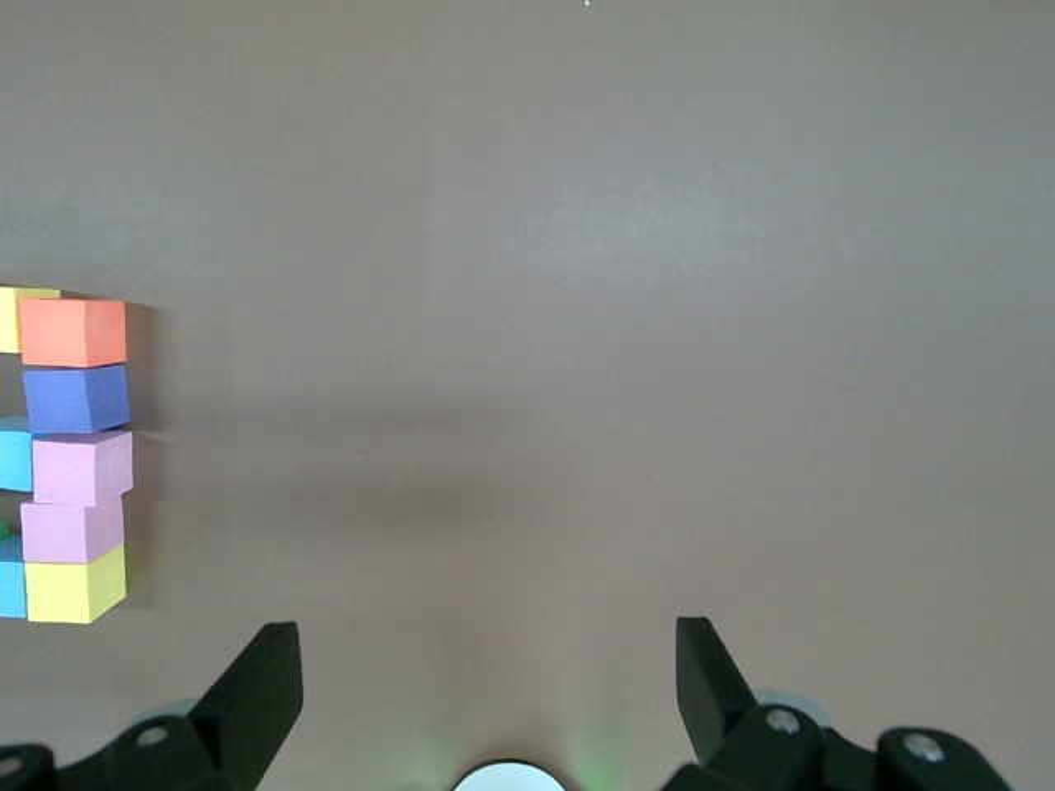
range to the pink block near [60, 534] ... 612 millimeters
required jaw opening for the pink block near [60, 534] ... 56 millimeters
